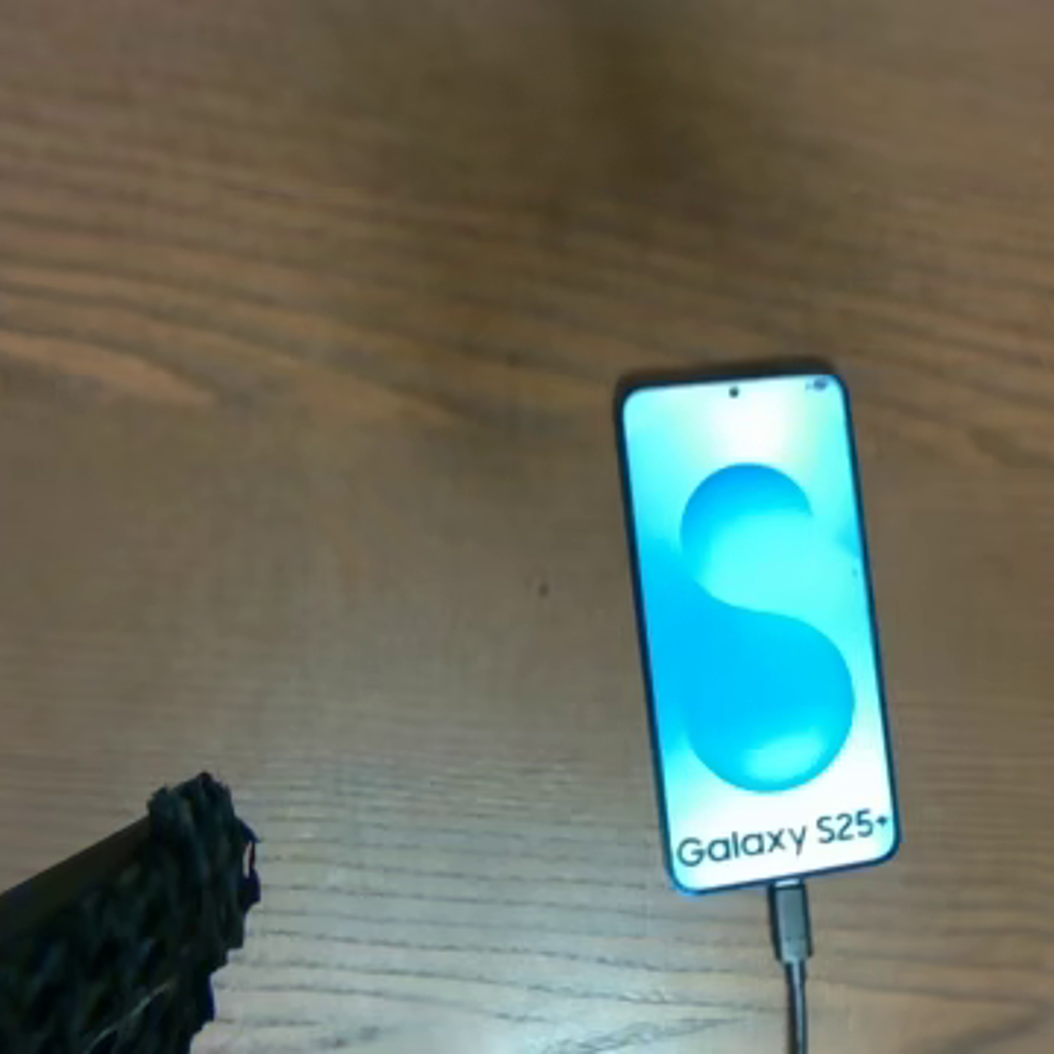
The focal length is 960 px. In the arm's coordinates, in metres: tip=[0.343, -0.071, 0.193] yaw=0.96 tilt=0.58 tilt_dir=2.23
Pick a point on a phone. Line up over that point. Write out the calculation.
Phone: pixel (753, 581)
Where the gripper would land: (542, 696)
Offset right in the picture ≈ 0.064 m
Offset up in the picture ≈ 0.036 m
Picture right, in the arm's axes = (cos(yaw), sin(yaw)) = (cos(0.96), sin(0.96)) = (0.574, 0.819)
Picture up, in the arm's axes = (-sin(yaw), cos(yaw)) = (-0.819, 0.574)
Move = offset right × picture right + offset up × picture up = 0.064 × (0.574, 0.819) + 0.036 × (-0.819, 0.574) = (0.007, 0.073) m
Goal = tip + move = (0.343, -0.071) + (0.007, 0.073) = (0.350, 0.002) m
Length of the move = √(0.007² + 0.073²) = 0.073 m
Lined up to begin with (within 0.02 m)? 0.073 ≥ 0.02, so no
